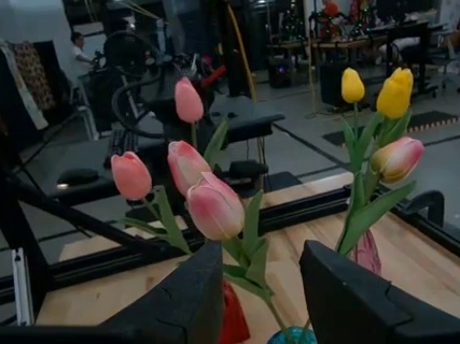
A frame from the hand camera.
The red vase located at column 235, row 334 remains still. In the picture, must the flower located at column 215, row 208 travel down or up to get to it? down
Which direction, right or left, would a robot push the green leaf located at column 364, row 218 to get it to the flower? left
quick one: does the red vase move right or left to get to the green leaf? right
Depth from the camera, the red vase as reference: is the green leaf closer or farther? closer
